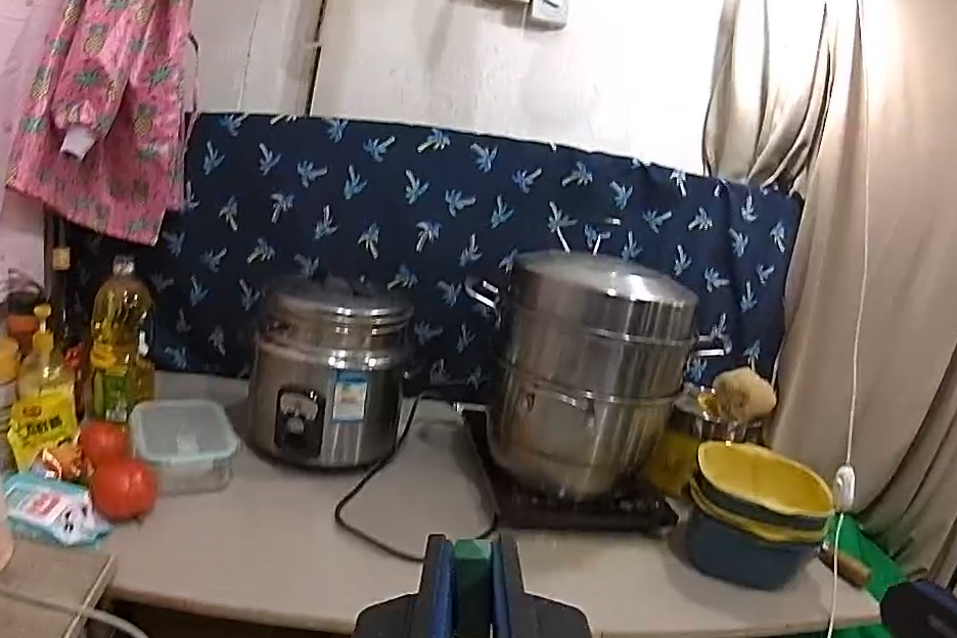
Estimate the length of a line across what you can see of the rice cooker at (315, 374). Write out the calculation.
True size ≈ 22.6 cm
Edge pixels: (252, 365), (402, 388)
Apparent size = √((402 - 252)² + (388 - 365)²) = 152 px
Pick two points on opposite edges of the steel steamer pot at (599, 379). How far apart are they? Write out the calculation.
True size ≈ 27.8 cm
Edge pixels: (494, 386), (690, 357)
Apparent size = √((690 - 494)² + (386 - 357)²) = 198 px
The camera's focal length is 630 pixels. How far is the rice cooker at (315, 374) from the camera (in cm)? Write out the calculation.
Depth = focal length · true size / apparent size = 630 · 22.6 / 152 = 93.7 cm
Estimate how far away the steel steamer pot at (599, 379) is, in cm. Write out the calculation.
Depth = focal length · true size / apparent size = 630 · 27.8 / 198 = 88.5 cm
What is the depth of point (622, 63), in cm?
112.2
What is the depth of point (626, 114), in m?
1.16
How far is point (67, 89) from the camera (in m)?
0.71
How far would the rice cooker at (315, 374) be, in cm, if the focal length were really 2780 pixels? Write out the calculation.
Depth = focal length · true size / apparent size = 2780 · 22.6 / 152 = 413.3 cm
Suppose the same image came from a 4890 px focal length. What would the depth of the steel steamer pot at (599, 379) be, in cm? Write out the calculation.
Depth = focal length · true size / apparent size = 4890 · 27.8 / 198 = 686.6 cm
